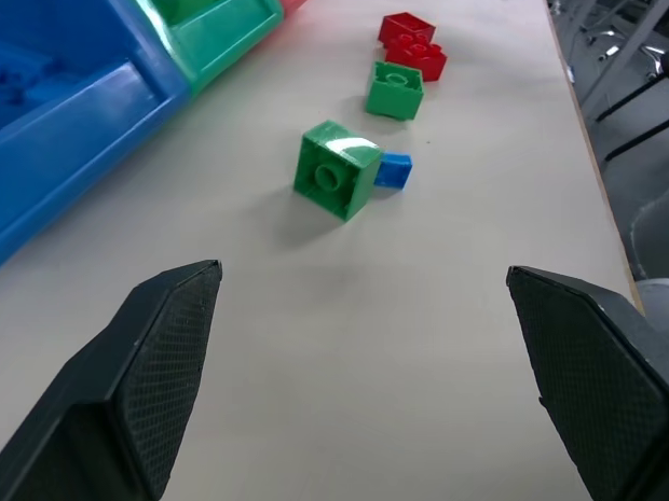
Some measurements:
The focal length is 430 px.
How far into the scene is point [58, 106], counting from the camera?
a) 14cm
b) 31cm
a) 14cm
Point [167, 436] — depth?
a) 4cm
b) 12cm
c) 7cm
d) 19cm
c) 7cm
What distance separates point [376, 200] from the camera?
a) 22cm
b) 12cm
a) 22cm
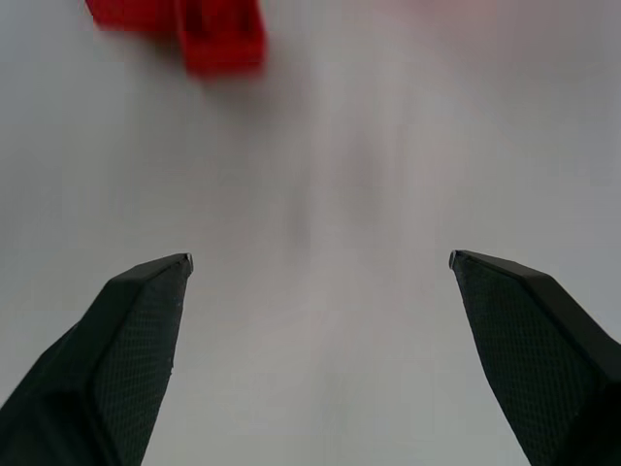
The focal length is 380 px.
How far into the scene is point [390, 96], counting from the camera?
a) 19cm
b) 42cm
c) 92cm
a) 19cm
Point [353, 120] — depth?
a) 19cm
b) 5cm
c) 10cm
a) 19cm
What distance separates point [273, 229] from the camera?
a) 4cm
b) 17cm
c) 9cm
b) 17cm
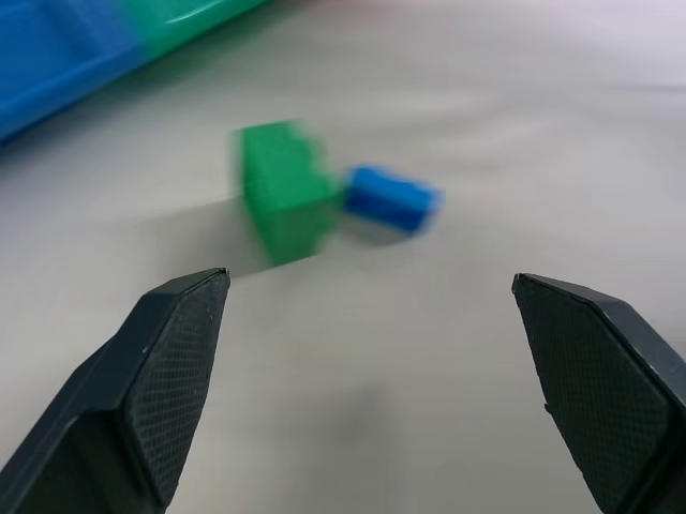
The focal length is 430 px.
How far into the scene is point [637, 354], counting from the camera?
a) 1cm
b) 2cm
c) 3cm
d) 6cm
d) 6cm
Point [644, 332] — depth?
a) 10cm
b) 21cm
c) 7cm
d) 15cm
c) 7cm
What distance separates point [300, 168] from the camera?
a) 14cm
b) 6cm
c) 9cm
a) 14cm
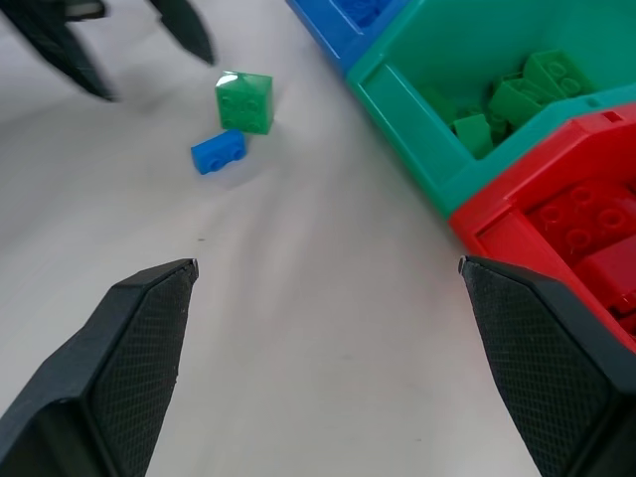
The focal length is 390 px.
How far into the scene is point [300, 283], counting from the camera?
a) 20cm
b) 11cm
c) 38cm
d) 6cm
a) 20cm
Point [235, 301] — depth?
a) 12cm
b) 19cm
b) 19cm
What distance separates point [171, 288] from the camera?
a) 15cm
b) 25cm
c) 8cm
c) 8cm
